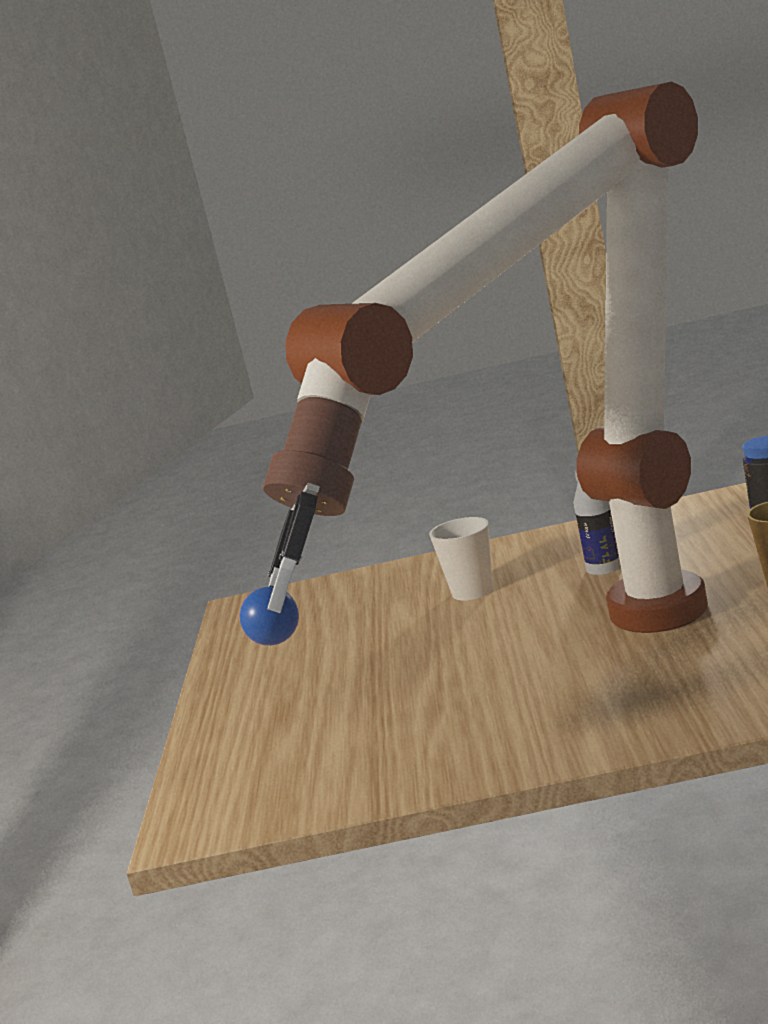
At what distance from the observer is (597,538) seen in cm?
173.6

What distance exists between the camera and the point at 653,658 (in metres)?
1.481

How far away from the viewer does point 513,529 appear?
3.935 meters

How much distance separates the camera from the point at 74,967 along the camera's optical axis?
2.279 metres

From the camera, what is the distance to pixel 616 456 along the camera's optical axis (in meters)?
1.502

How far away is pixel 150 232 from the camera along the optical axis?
5.923 meters

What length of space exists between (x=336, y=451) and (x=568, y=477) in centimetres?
310.2

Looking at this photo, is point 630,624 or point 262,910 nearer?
point 630,624

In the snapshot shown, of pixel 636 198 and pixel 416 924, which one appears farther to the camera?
pixel 416 924

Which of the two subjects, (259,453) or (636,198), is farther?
(259,453)

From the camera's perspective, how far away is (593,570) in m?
1.756

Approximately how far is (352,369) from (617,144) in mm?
421

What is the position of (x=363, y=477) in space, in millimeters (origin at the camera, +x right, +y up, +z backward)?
(-77, 129, -4862)

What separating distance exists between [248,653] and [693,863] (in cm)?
89.5

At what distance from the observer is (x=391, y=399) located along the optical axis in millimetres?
6016

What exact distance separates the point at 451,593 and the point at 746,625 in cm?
43.8

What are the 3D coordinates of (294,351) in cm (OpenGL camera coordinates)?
(-9.2, 16.4, -132.9)
